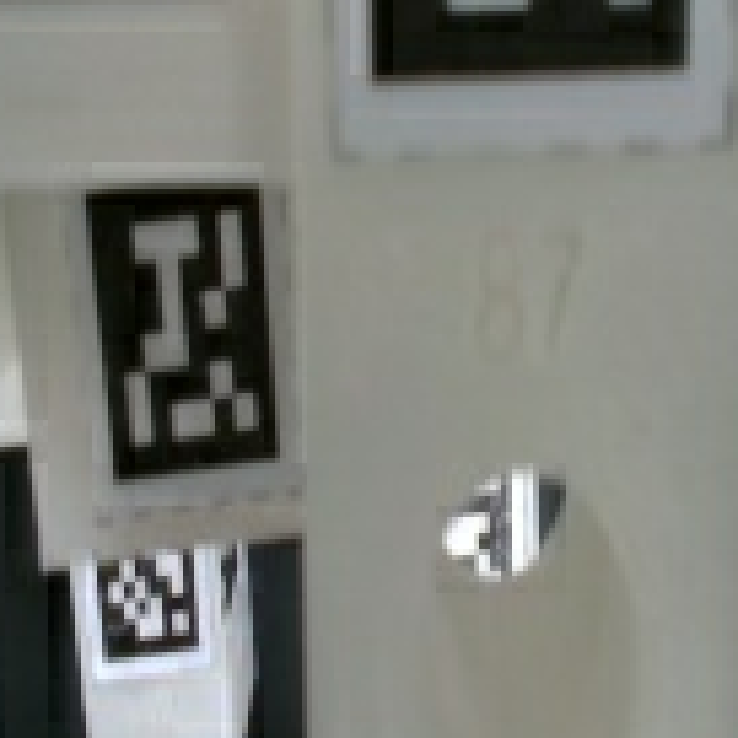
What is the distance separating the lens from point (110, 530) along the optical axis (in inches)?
4.12

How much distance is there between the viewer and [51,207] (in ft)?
0.328

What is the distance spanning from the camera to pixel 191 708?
7.39 inches

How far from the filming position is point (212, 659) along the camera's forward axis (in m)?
0.186

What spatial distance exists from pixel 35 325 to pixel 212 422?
0.021 m

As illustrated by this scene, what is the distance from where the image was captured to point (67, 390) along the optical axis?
10.3cm

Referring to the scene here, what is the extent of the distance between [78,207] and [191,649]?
3.79 inches

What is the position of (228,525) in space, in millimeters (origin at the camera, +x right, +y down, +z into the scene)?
(-17, 10, 103)

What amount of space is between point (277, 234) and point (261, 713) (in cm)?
13.3

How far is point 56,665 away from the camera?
220mm

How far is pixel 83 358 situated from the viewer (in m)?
0.102

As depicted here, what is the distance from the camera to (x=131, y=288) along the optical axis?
3.96 inches

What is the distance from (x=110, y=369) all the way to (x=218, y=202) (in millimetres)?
17

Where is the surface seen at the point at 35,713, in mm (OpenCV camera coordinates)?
(-83, 49, 223)

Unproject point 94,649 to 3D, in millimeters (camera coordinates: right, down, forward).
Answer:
(-58, 33, 186)

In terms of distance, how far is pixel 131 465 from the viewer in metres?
0.103
